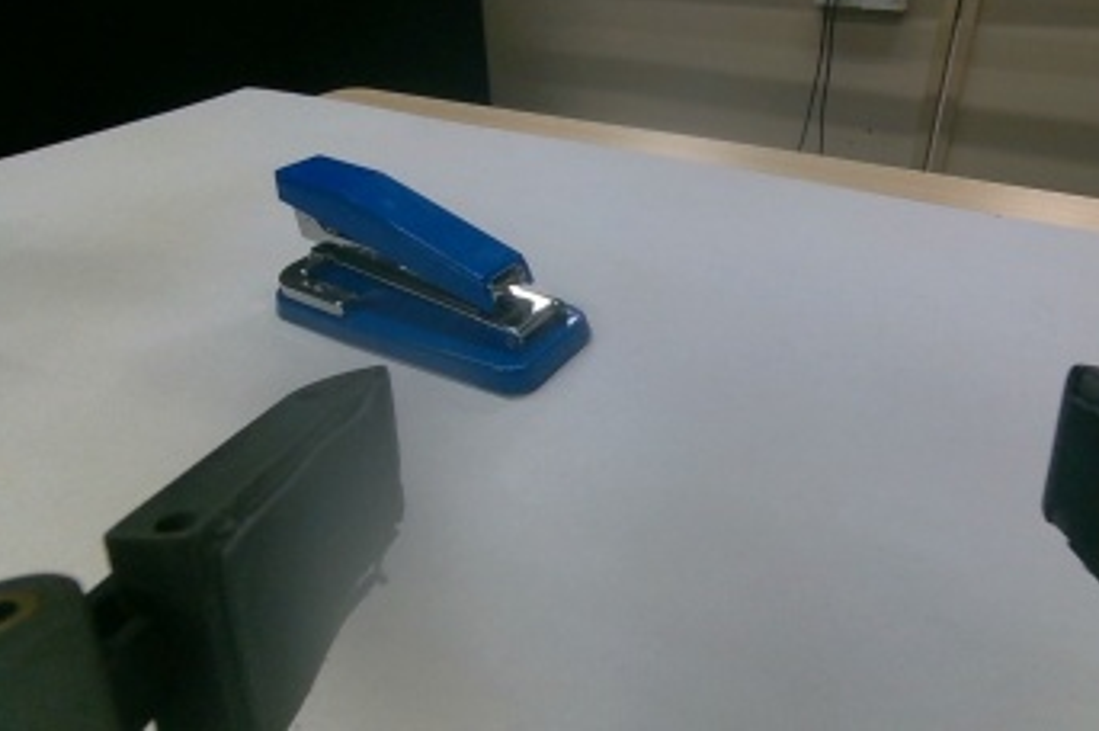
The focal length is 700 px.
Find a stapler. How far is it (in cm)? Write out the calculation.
Location: (408, 286)
Edges: (398, 356), (447, 210)
Span in the image = sqrt((447 - 398)^2 + (356 - 210)^2) = 154 px
True span: about 5.7 cm
Depth = focal length * true span / span in the image = 700 * 5.7 / 154 = 25.9 cm
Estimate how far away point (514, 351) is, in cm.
24.7
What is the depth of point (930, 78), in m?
1.348
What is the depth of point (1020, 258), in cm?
31.7
